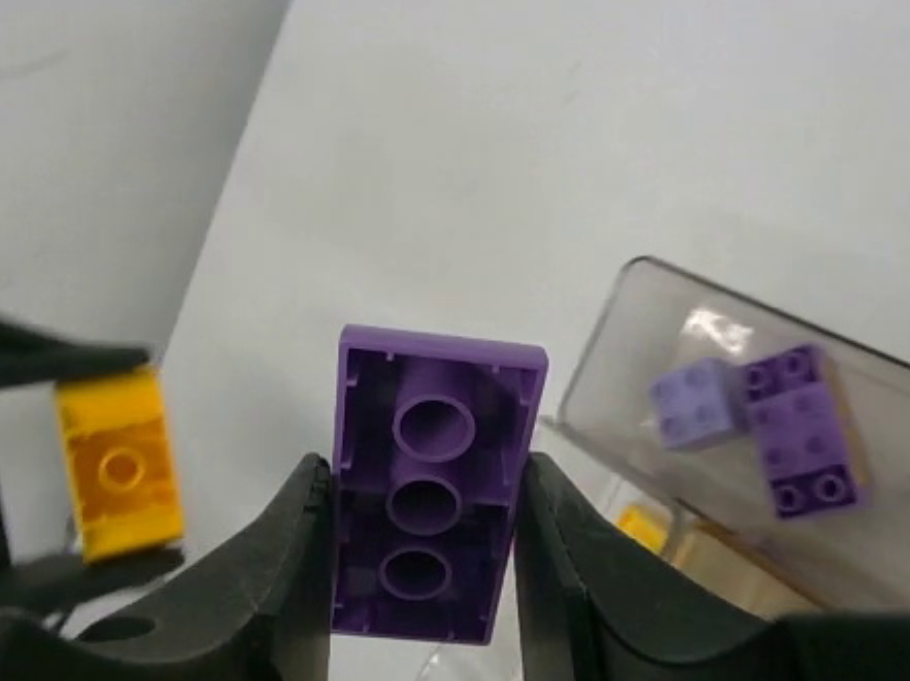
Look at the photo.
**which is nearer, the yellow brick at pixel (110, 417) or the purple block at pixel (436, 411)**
the purple block

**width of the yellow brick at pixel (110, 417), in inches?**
approx. 1.2 in

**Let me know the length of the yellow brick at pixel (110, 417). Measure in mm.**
approx. 56 mm

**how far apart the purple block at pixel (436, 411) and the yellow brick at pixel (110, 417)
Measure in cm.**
approx. 15.6 cm

